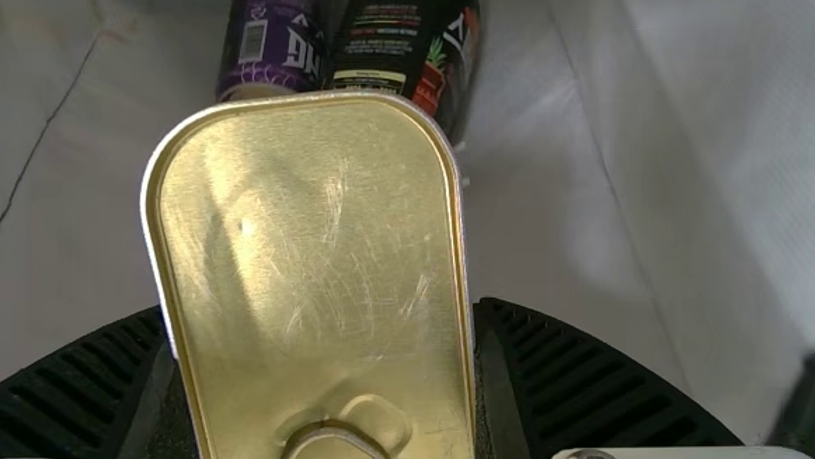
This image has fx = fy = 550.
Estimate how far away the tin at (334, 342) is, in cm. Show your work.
Physical size: about 5.4 cm
Edge pixels: (177, 360), (470, 327)
Size in the image = sqrt((470 - 177)^2 + (360 - 327)^2) = 295 px
Depth = focal length * physical size / size in the image = 550 * 5.4 / 295 = 10.1 cm
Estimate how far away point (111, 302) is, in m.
0.29
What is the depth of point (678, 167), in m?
0.28
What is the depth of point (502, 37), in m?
0.33
